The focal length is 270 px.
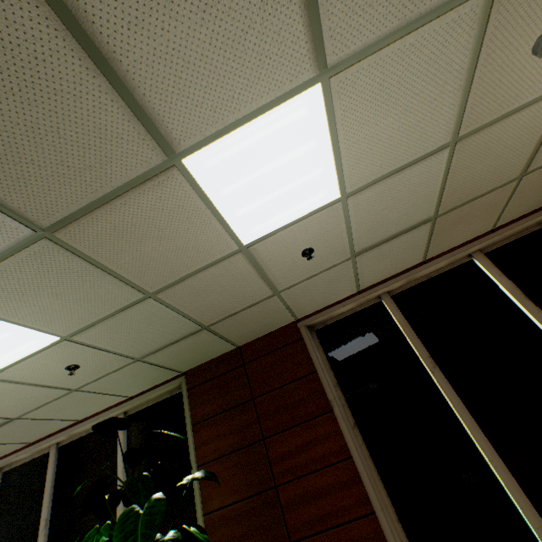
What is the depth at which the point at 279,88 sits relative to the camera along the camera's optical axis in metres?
1.54

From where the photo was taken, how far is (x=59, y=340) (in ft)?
8.92

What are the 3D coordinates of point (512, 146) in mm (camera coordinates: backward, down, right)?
(-2545, -1173, 2271)

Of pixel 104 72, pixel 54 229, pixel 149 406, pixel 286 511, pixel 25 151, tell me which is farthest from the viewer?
pixel 149 406

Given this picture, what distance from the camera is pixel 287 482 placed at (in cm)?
318

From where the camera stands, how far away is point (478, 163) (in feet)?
8.47

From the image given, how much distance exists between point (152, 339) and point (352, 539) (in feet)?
9.82

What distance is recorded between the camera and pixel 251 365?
4.01m

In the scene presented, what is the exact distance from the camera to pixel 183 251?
7.47 feet

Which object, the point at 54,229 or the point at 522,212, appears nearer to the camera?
the point at 54,229

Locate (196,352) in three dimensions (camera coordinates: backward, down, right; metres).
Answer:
(-3.89, 1.17, -1.06)

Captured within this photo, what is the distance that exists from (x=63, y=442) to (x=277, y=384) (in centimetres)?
396

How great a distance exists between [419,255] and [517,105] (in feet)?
6.19

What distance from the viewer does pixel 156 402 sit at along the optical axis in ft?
14.5

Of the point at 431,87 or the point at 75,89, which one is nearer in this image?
the point at 75,89

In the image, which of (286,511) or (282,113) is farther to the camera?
(286,511)

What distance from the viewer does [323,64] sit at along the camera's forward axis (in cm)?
152

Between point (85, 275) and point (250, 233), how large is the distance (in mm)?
1357

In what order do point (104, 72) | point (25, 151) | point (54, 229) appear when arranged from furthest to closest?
1. point (54, 229)
2. point (25, 151)
3. point (104, 72)

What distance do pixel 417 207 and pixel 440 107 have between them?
1042 millimetres

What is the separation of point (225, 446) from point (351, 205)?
3410 mm

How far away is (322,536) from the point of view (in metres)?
2.86

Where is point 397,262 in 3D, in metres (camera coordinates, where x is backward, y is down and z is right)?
(-3.67, -0.11, 1.71)
